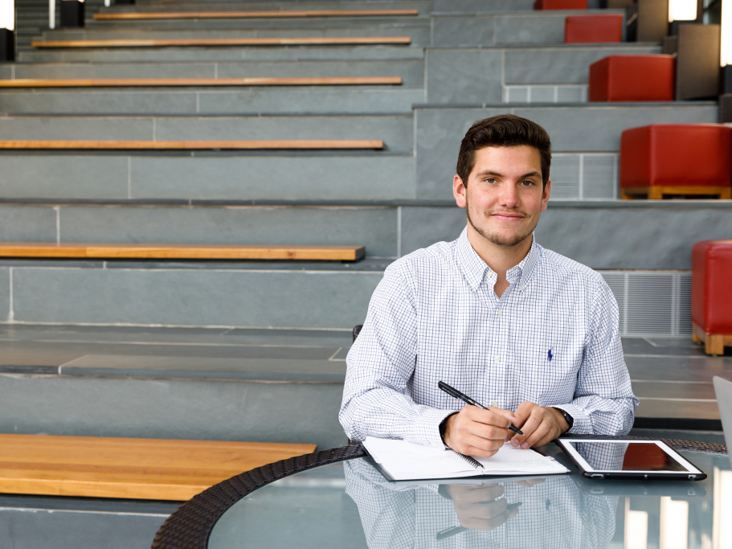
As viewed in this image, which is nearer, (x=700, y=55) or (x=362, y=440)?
(x=362, y=440)

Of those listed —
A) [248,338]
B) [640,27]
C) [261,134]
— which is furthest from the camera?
[640,27]

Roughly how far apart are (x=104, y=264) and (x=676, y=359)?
1.96 m

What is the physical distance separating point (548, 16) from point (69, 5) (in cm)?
353

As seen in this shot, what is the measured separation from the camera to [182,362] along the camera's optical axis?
6.29ft

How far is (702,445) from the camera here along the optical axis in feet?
3.34

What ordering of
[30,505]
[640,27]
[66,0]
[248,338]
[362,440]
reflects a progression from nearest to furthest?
[362,440]
[30,505]
[248,338]
[640,27]
[66,0]

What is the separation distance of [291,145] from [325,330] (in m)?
1.15

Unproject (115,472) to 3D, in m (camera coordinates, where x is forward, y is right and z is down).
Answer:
(1.59, -0.57, 0.45)

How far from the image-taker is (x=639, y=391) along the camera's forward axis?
5.95 ft

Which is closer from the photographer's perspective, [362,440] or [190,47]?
[362,440]

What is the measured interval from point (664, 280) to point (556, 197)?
93cm

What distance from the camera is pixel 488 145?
1.28 meters

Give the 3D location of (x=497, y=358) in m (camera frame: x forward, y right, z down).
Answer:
(1.32, 0.25, 0.16)

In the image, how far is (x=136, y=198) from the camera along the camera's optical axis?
304cm

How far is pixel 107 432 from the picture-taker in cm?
188

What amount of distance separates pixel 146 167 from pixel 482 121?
2230 mm

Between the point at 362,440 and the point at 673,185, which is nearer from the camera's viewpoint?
the point at 362,440

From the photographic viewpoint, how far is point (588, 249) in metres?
2.54

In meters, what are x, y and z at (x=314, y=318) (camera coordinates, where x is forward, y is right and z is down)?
(2.47, -0.18, 0.16)

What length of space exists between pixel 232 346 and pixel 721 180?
2336 millimetres

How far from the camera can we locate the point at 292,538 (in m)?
0.72

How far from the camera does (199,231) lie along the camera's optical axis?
2.78 m
